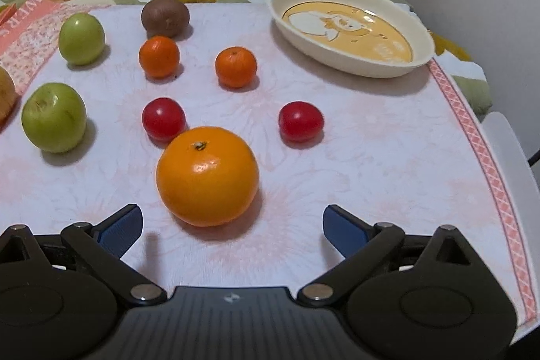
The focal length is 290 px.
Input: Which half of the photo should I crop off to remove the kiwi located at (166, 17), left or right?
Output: left
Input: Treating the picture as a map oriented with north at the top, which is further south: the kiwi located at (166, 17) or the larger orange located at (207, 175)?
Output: the larger orange
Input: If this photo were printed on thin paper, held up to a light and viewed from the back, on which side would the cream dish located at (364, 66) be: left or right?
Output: left
